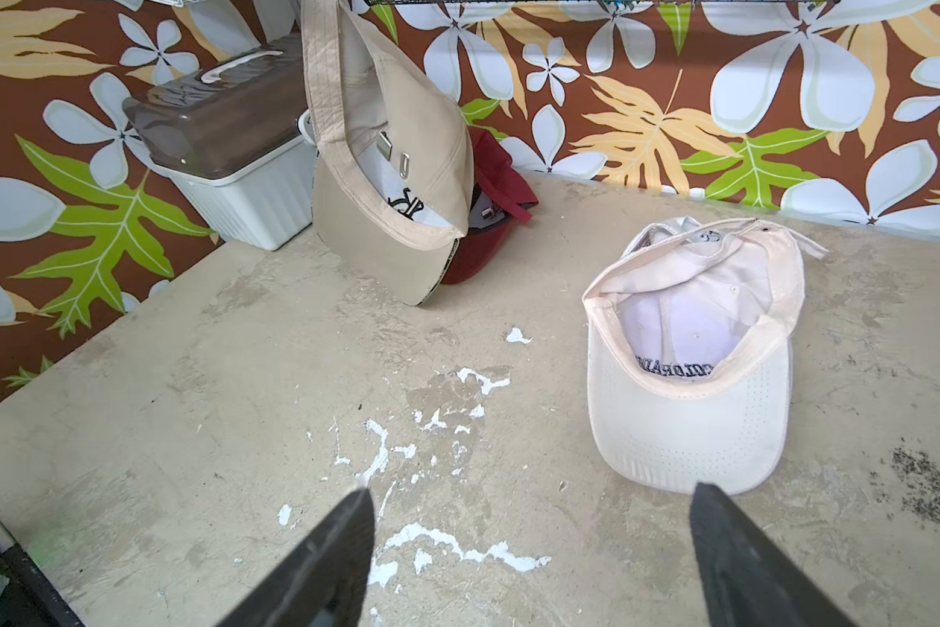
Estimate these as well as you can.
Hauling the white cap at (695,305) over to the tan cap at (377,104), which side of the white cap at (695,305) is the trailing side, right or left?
right

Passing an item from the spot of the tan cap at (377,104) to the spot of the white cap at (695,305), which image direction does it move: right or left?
right

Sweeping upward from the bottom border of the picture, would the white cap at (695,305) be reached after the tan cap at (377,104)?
no

